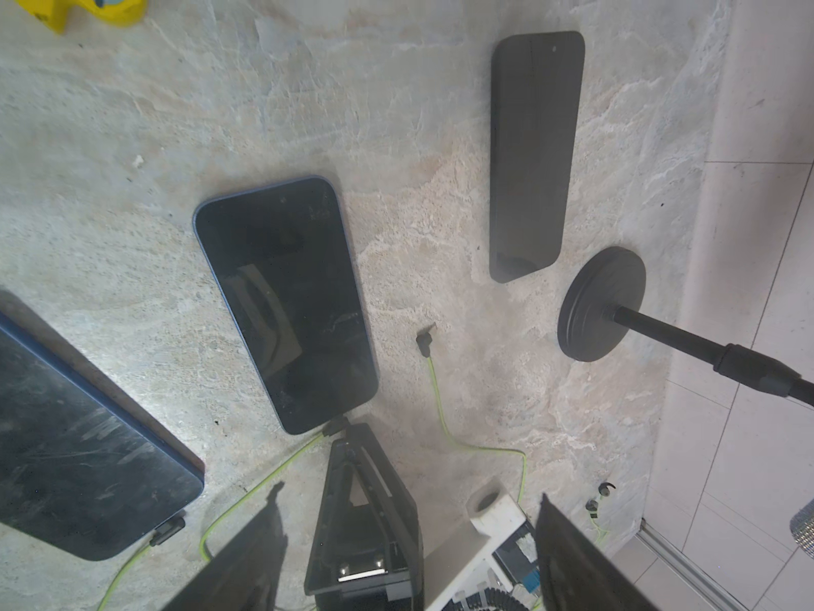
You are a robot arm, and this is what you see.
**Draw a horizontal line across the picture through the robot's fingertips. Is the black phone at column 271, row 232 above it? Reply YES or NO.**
YES

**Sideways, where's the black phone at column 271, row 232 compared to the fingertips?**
2.9 inches left

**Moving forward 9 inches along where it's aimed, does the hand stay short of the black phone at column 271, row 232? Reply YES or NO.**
NO

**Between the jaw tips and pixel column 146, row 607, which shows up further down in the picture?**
pixel column 146, row 607

